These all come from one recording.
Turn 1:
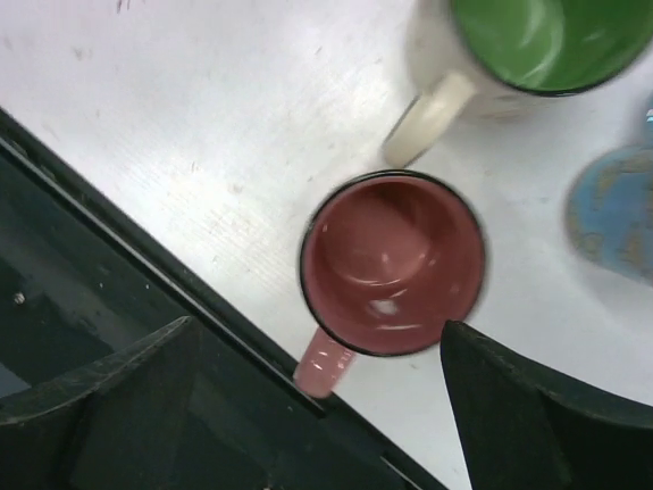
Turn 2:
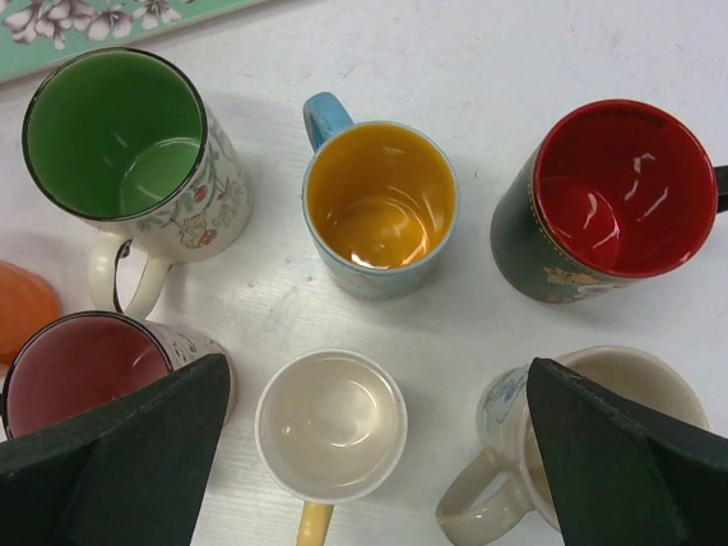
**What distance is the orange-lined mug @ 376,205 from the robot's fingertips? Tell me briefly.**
23.9 centimetres.

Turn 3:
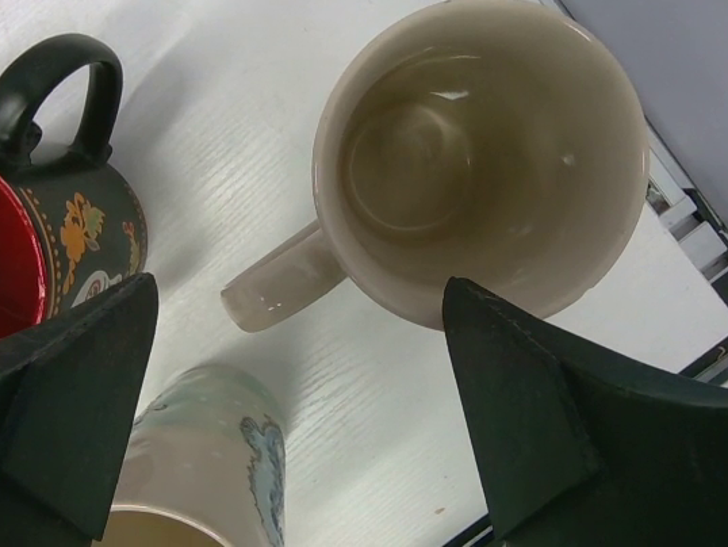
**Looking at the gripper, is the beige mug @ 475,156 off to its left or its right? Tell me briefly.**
Right!

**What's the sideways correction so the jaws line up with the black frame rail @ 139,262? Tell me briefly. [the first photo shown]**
Just about 13.8 centimetres to the left.

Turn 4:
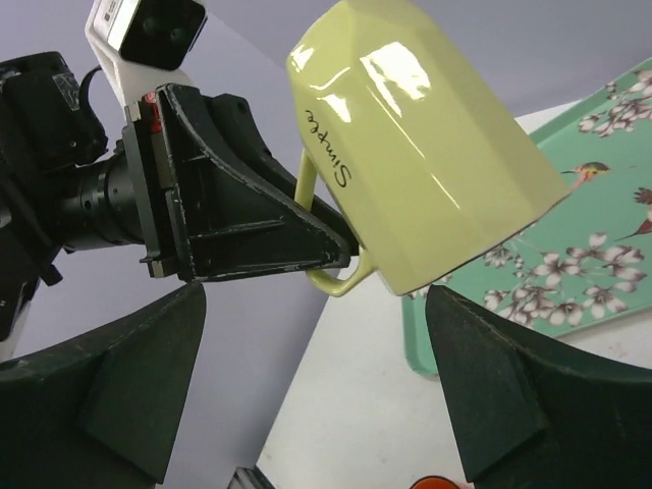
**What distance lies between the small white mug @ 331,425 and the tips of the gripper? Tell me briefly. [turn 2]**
About 22.2 centimetres straight-line.

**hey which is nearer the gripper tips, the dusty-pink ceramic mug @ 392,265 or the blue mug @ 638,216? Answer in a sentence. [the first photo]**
It's the dusty-pink ceramic mug.

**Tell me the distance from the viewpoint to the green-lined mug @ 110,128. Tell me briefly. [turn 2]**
Estimated at 32.2 centimetres.

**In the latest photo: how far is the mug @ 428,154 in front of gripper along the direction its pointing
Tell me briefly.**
2.7 centimetres forward.

